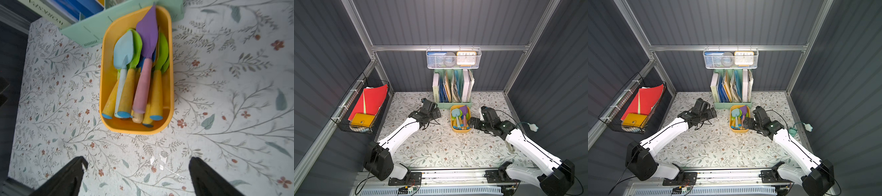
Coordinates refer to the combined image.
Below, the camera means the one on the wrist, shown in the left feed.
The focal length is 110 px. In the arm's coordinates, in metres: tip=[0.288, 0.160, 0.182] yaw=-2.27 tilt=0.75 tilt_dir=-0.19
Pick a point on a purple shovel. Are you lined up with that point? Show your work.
Purple shovel: pixel (146, 40)
Where the gripper would land if it went straight down: (170, 136)
Offset right in the picture: about -0.038 m
Offset up in the picture: about 0.199 m
Picture right, in the arm's axes = (cos(yaw), sin(yaw)) = (cos(-2.27), sin(-2.27)) = (-0.644, -0.765)
Picture up, in the arm's axes = (-sin(yaw), cos(yaw)) = (0.765, -0.644)
Move = offset right * picture right + offset up * picture up = -0.038 * (-0.644, -0.765) + 0.199 * (0.765, -0.644) = (0.177, -0.099) m
Goal = tip + move = (0.288, 0.160) + (0.177, -0.099) = (0.465, 0.061) m
Distance to move = sqrt(0.177^2 + (-0.099)^2) = 0.203 m
Lined up (within 0.02 m)? 0.203 >= 0.02, so no
